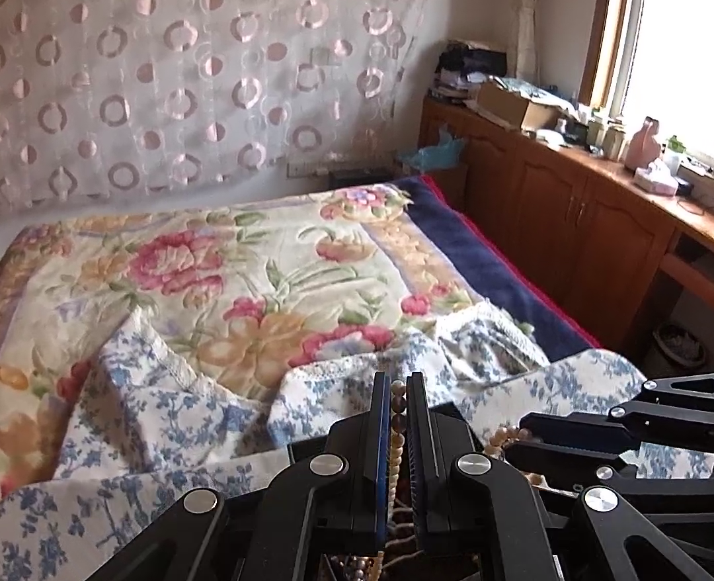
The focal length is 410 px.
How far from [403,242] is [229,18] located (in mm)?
1322

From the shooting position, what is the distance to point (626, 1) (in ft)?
4.011

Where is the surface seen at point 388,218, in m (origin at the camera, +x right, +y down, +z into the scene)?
(0.099, -0.231, 1.283)

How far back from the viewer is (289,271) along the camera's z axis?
1.019 meters

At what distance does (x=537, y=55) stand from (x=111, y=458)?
2.320 metres

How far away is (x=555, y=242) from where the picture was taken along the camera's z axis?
146.2cm

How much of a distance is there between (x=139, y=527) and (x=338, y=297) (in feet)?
2.388

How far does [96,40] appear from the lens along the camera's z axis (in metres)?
1.251

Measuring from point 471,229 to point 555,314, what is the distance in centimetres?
43.0

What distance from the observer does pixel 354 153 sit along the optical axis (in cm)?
206.0

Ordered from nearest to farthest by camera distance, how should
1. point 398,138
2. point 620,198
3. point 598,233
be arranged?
point 620,198 < point 598,233 < point 398,138

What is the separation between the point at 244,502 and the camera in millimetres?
70

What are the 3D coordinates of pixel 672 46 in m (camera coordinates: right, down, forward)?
(1.359, -1.091, 1.143)

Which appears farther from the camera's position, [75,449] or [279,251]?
[279,251]

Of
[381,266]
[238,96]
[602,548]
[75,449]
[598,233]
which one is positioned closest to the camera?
[602,548]

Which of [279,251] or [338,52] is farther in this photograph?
[338,52]

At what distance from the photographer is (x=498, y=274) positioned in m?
1.052

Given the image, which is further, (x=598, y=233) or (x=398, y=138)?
(x=398, y=138)

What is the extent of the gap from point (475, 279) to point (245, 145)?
1.368 m

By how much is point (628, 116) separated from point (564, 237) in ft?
2.664

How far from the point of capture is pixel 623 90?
1474 millimetres

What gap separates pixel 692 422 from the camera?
0.427 feet

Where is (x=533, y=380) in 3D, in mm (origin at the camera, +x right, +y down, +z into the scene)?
(178, 93, 381)
